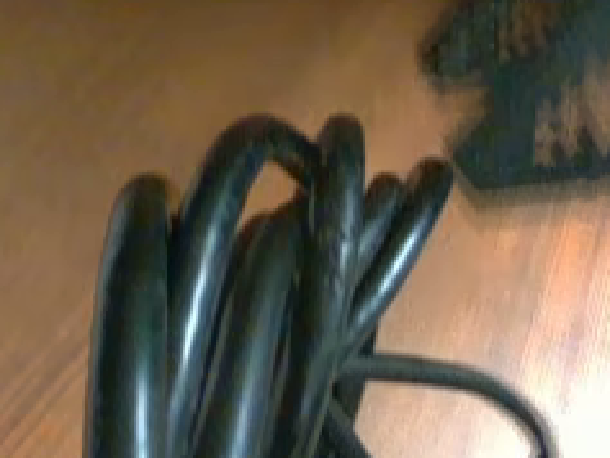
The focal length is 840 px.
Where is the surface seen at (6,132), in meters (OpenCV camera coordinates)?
(-0.217, -0.071, 0.591)

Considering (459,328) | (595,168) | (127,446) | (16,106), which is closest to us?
(127,446)

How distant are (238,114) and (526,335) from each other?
260 millimetres

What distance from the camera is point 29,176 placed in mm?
565

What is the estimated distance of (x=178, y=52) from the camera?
2.222 ft

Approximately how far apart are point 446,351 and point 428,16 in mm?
347

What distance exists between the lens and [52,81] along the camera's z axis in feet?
2.08

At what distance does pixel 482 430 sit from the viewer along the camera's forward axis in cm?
48.9

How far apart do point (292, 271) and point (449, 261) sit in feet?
1.61

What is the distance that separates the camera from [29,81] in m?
0.63

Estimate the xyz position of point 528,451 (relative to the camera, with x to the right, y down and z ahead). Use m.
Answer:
(0.123, 0.126, 0.485)

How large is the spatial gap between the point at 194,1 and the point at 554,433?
1.492 feet

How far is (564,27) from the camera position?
15.2 cm

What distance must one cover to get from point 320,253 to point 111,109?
0.56m

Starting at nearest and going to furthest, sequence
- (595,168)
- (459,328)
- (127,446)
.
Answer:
(127,446), (595,168), (459,328)

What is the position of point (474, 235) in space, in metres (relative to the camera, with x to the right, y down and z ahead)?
(0.111, 0.006, 0.591)

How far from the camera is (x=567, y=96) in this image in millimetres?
162

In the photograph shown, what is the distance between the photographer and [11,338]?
476 millimetres

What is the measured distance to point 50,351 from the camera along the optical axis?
18.67 inches

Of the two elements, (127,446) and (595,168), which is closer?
(127,446)

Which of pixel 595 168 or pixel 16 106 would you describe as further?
pixel 16 106
